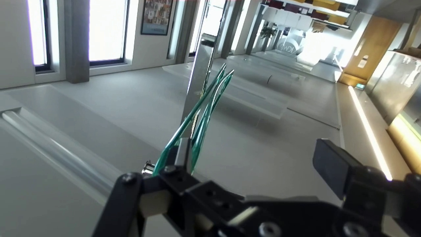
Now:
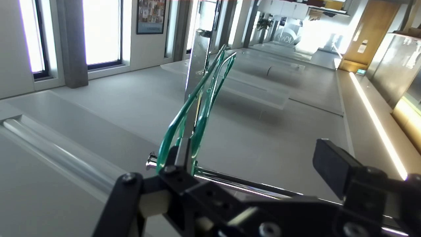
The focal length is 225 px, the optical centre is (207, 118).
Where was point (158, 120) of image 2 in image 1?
[156, 121]
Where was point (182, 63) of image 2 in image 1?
[184, 66]
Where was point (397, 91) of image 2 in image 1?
[394, 108]
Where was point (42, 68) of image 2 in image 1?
[45, 62]
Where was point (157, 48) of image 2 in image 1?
[160, 49]
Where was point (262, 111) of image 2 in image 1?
[260, 119]
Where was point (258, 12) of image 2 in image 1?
[263, 20]
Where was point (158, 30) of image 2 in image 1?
[162, 31]
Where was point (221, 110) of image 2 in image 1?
[219, 115]
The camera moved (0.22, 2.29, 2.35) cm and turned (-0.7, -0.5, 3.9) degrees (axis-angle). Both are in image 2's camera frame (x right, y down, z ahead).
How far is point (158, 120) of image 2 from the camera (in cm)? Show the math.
Match in image 1: (156, 121)
Lens distortion: small
Without the rotation = (156, 121) rotated by (0.7, 0.5, -3.9) degrees = (158, 122)
Shift in y = 122 - 120 = 2 px, too small to triangulate
Estimated depth ≈ 318.3 cm
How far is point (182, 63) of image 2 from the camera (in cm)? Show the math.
Match in image 1: (184, 66)
Lens distortion: small
Without the rotation = (184, 66) rotated by (0.7, 0.5, -3.9) degrees = (182, 65)
Shift in y = 65 - 63 = 2 px, too small to triangulate
Estimated depth ≈ 451.5 cm
